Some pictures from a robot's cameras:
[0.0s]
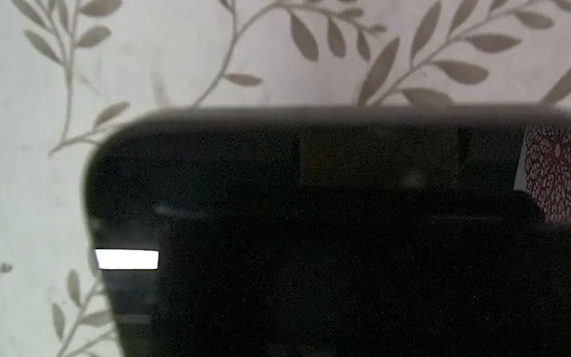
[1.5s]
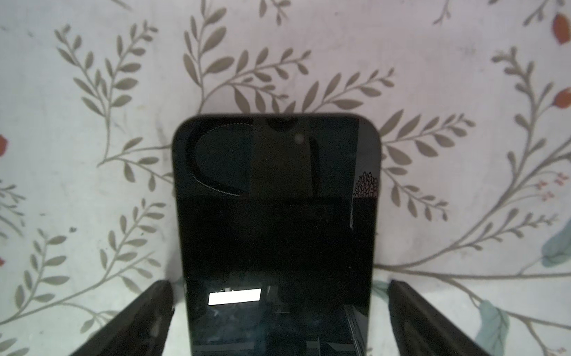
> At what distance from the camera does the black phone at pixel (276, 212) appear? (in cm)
9 cm
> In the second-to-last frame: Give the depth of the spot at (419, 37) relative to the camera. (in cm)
9 cm
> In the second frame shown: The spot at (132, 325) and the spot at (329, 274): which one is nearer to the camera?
the spot at (132, 325)
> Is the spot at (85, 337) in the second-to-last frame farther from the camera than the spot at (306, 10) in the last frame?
yes
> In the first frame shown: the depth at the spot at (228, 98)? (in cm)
10 cm
